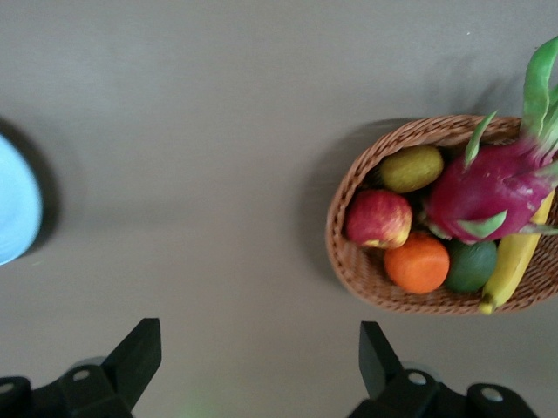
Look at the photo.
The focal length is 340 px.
<question>How do I reposition the tool tip sideways and up or down so it's aimed at the blue plate at pixel (20, 192), in inches? Answer in a sentence.</question>
<answer>Translate 11.9 in left and 2.6 in up.</answer>
<question>How far away does the orange fruit at pixel (417, 266) sit from the point where this was shot, in inches? Tell me briefly.</question>
<answer>Close to 15.2 in.</answer>
<question>if the hand moves 20 in straight ahead, does it still fall short of the yellow-green fruit at pixel (413, 167)
Yes or no?</question>
<answer>no</answer>
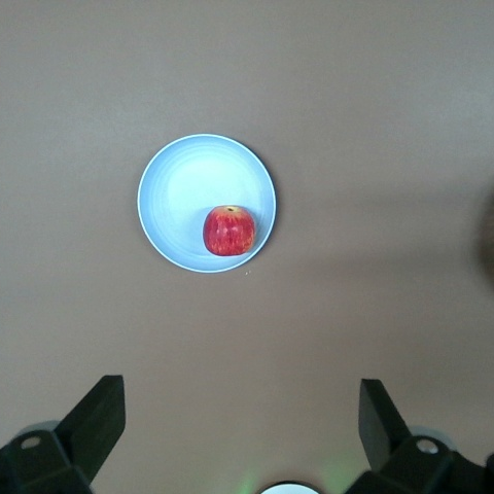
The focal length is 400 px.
<question>How do I reposition the tool tip sideways and up or down so it's aimed at the red apple at pixel (228, 228), in inches? Answer in a sentence.</question>
<answer>Translate 1.7 in left and 2.3 in up.</answer>
<question>How far away does the red apple at pixel (228, 228) sit from the point where this was shot, in inches? Tell me briefly.</question>
<answer>Close to 21.1 in.</answer>
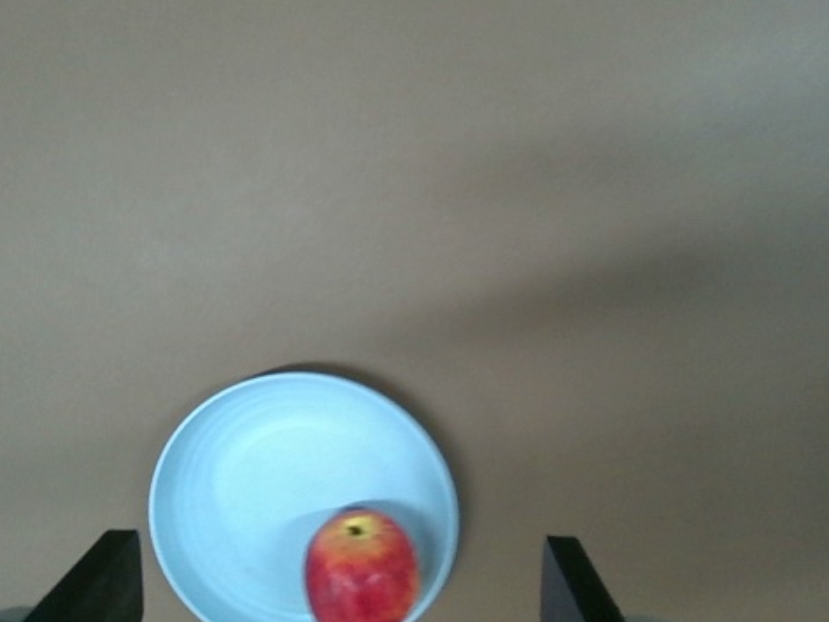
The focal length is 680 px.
<question>How far away does the light blue round plastic plate at pixel (284, 451) sit from the point where this was shot, in inches? Tell me briefly.</question>
<answer>Close to 17.6 in.</answer>
